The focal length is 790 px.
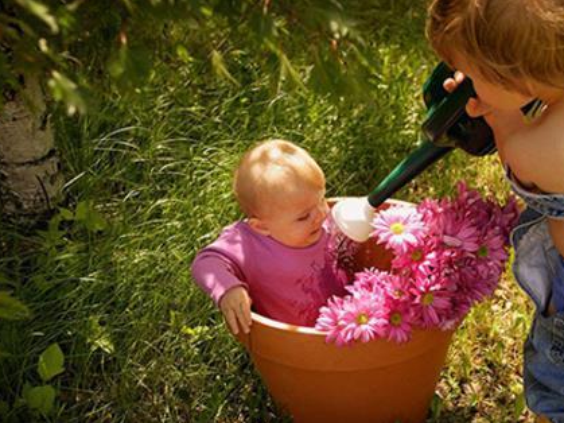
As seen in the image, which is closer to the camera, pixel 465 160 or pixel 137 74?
pixel 137 74

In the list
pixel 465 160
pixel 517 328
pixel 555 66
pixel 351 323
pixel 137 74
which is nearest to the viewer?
pixel 137 74

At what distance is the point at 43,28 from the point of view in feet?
3.63

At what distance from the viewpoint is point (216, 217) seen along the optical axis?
7.56 feet

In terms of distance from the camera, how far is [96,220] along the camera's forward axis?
7.06ft

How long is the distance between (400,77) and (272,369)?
1428 mm

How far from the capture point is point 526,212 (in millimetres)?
1710

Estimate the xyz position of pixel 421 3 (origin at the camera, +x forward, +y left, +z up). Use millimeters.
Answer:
(1800, -321, 476)

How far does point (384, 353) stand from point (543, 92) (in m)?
0.63

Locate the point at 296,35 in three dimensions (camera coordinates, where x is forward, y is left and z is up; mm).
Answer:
(1201, -23, 266)

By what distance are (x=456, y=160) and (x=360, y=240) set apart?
3.24 feet

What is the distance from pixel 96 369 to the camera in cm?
211

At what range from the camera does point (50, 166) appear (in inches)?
85.4

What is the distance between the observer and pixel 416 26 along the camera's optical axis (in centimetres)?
225

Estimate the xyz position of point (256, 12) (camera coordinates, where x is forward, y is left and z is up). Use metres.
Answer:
(1.04, 0.03, 0.26)

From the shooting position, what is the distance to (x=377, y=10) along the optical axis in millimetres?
1568

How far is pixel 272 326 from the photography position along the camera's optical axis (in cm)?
164

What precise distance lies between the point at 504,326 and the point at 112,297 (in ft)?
3.70

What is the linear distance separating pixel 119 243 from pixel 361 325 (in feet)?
2.92

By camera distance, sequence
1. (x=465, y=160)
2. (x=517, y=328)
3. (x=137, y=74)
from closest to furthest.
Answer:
1. (x=137, y=74)
2. (x=517, y=328)
3. (x=465, y=160)

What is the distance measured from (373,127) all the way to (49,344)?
1296mm

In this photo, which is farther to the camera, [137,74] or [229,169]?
[229,169]

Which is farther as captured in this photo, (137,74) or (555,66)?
(555,66)
